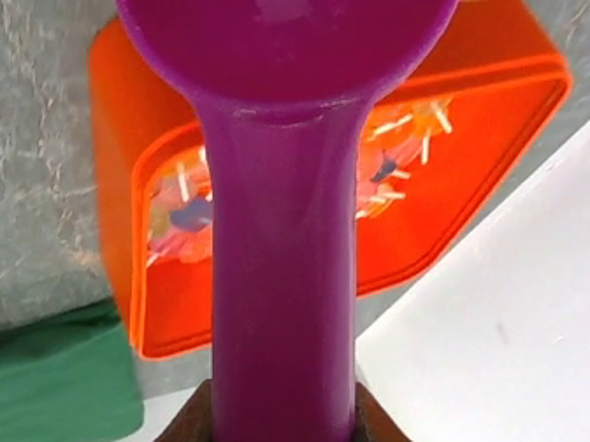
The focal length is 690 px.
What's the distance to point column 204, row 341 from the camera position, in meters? roughly 0.372 meters
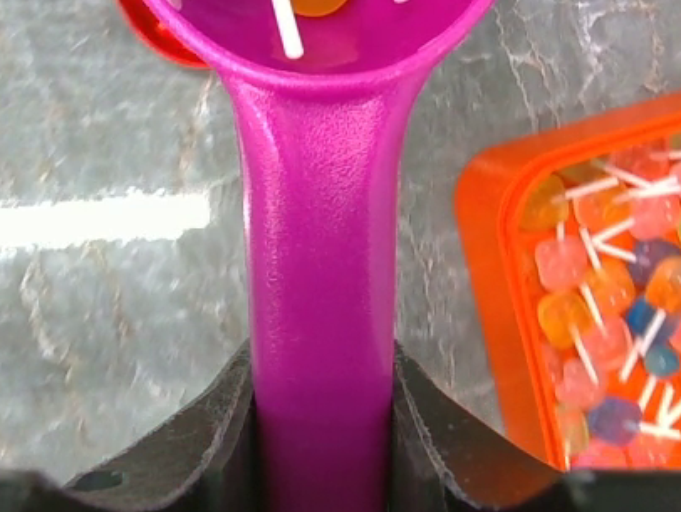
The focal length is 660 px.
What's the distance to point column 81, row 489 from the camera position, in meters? roughly 0.071 meters
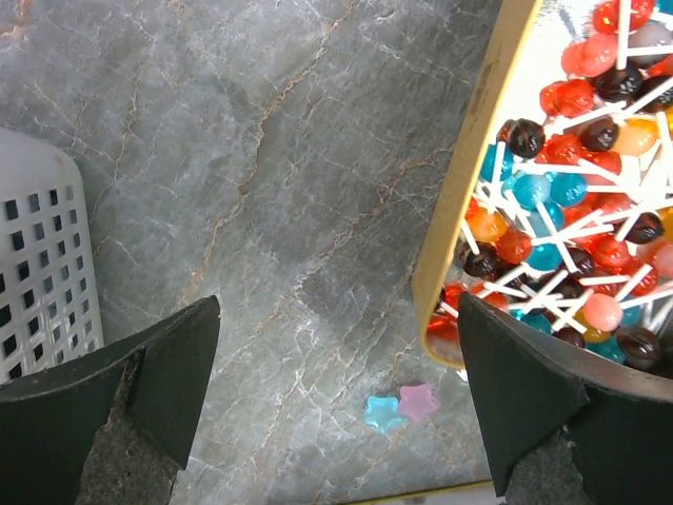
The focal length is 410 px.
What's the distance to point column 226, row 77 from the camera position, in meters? roughly 0.178 meters
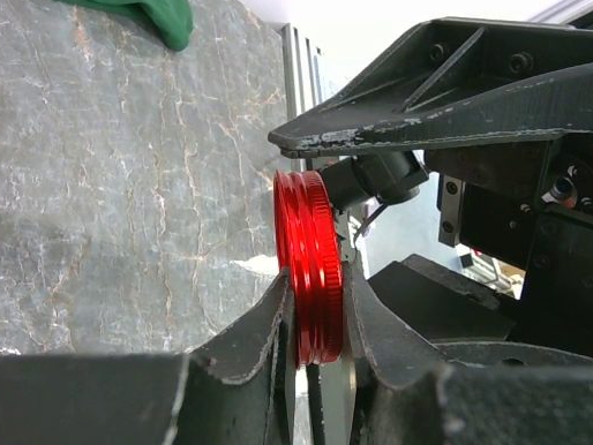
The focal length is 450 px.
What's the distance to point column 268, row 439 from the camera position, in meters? roughly 0.063 meters
